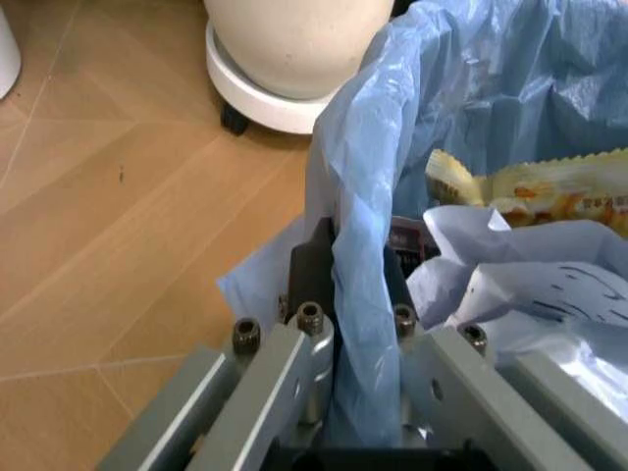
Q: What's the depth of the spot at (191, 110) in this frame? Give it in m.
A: 0.722 m
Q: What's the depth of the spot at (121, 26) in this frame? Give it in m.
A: 0.826 m
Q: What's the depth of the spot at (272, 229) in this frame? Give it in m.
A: 0.606 m
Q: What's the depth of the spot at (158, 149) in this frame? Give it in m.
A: 0.653 m
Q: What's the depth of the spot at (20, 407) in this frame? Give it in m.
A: 0.413 m
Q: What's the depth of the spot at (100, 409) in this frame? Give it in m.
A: 0.427 m
